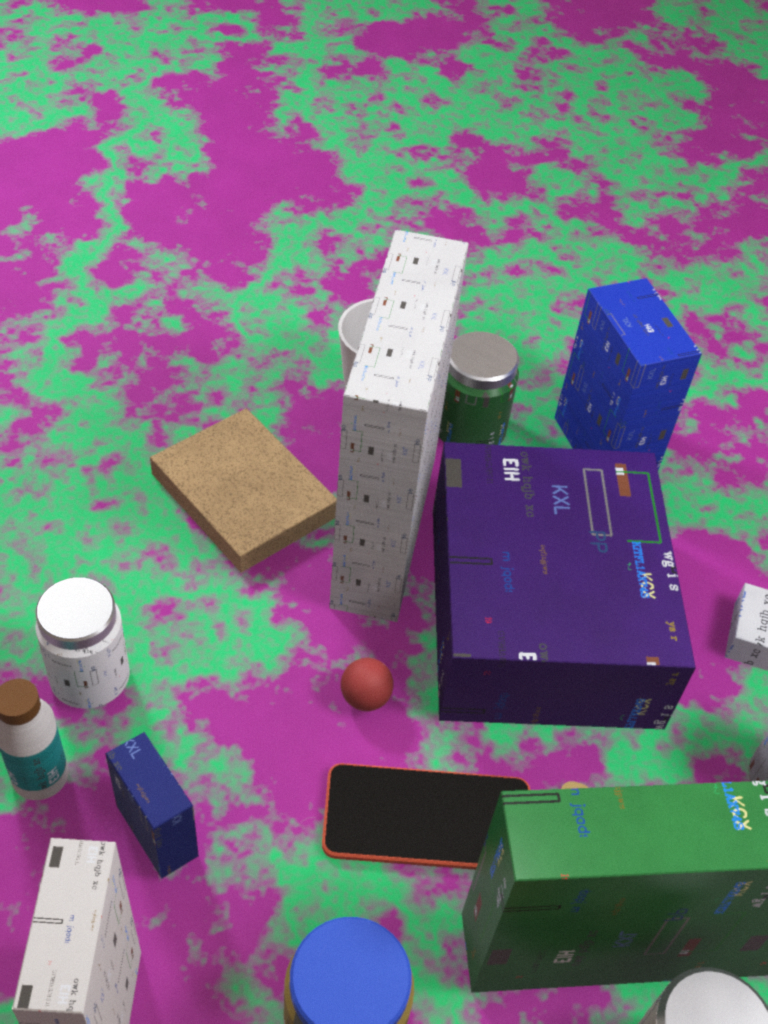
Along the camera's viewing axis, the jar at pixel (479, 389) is 1.10 metres out.
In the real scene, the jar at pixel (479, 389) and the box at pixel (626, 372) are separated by 0.14 metres, point to point.
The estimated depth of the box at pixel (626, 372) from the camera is 1.04 metres.
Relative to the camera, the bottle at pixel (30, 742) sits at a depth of 0.84 metres.
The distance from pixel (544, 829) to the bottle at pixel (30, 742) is 0.37 metres.
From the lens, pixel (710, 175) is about 1.50 metres away.
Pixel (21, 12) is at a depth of 1.62 metres.
